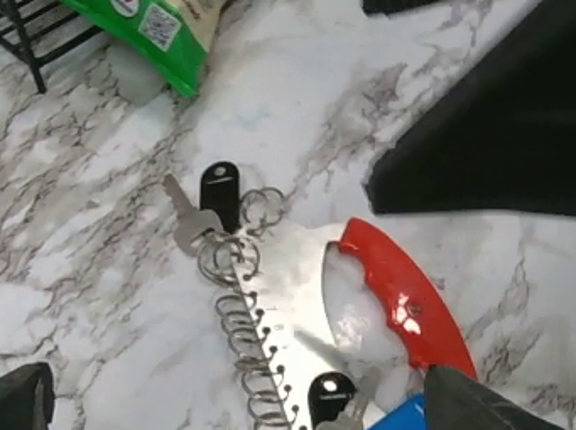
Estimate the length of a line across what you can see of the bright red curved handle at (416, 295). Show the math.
Real size ≈ 2.7 cm
Edges: (387, 314), (433, 286)
Size in the image = √((433 − 387)² + (314 − 286)²) = 54 px
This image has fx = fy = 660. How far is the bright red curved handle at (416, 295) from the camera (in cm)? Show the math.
Depth = focal length × real size / size in the image = 660 × 2.7 / 54 = 33.0 cm
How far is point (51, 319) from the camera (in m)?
0.316
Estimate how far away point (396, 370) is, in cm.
31.0
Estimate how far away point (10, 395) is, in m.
0.125
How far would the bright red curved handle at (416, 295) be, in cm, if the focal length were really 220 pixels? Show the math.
Depth = focal length × real size / size in the image = 220 × 2.7 / 54 = 11.0 cm
